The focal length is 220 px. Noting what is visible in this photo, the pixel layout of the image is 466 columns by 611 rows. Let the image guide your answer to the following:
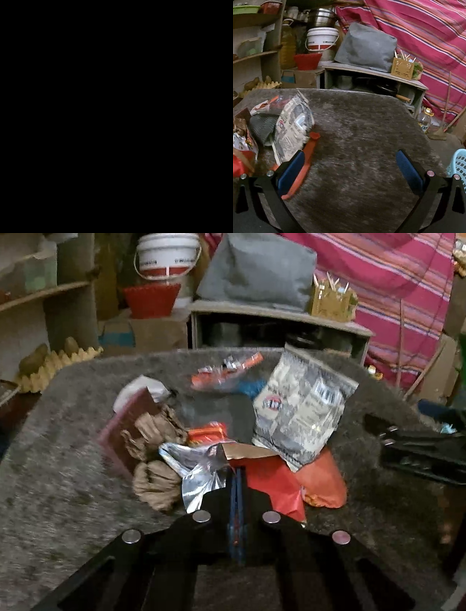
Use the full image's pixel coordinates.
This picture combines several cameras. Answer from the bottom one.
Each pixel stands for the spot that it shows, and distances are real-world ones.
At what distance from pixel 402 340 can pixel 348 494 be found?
150.2 cm

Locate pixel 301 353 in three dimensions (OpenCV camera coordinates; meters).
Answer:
(0.079, -0.080, 0.242)

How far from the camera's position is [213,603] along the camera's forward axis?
120 millimetres

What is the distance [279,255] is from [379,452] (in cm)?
81.9

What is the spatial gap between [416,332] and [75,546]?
1859 mm

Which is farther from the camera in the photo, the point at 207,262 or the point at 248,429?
the point at 207,262

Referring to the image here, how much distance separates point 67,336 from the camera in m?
0.63

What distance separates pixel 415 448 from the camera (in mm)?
119

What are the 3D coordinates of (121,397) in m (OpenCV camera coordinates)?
(-0.160, -0.034, 0.289)

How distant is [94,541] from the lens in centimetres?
14.3

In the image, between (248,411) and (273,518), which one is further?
(248,411)

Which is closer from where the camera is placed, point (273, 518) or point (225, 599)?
point (273, 518)

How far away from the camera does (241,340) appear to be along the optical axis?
37.03 inches

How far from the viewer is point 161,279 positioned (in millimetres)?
782

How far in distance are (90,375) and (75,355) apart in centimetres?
39.5

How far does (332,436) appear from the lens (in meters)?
0.27

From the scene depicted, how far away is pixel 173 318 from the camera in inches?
26.88
